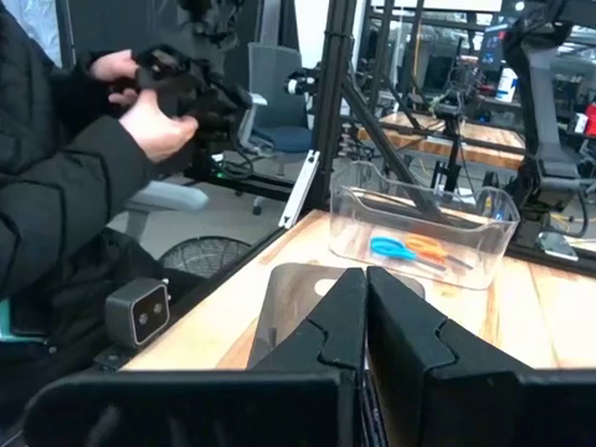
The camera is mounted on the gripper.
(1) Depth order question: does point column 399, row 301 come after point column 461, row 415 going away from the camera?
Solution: Yes.
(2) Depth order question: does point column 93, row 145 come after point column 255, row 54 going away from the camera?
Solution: No.
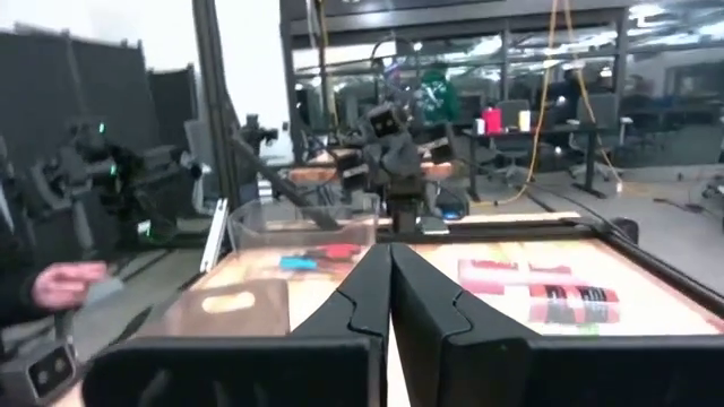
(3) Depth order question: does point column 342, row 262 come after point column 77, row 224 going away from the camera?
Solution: No.
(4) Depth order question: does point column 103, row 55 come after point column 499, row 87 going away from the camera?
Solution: No.
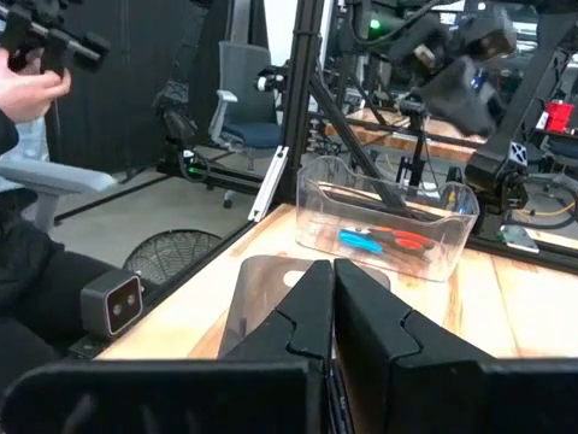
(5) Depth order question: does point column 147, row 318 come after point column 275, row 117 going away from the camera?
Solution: No.
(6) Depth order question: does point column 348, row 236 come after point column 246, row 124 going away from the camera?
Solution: No.
